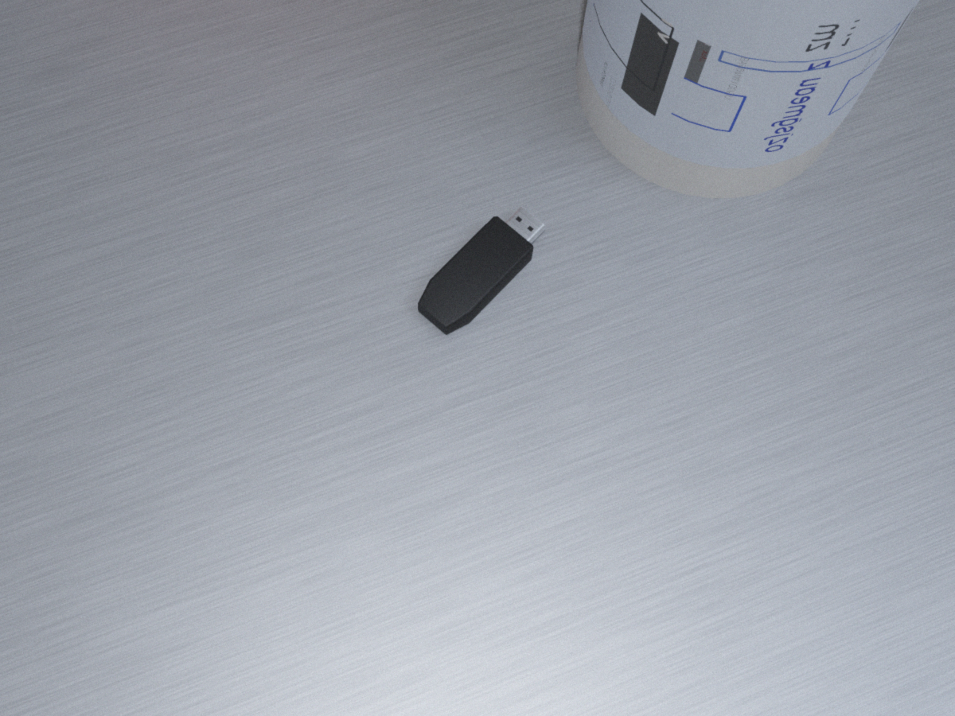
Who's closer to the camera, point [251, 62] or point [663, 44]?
Point [663, 44]

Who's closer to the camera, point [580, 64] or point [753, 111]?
Point [753, 111]

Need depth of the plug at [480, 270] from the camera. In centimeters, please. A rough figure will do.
26 cm

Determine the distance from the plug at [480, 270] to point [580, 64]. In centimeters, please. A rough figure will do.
6 cm

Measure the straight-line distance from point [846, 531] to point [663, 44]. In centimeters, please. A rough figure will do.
11 cm

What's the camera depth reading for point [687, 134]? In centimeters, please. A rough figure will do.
25 cm

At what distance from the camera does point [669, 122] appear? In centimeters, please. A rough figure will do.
25 cm

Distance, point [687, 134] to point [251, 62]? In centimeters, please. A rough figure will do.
11 cm

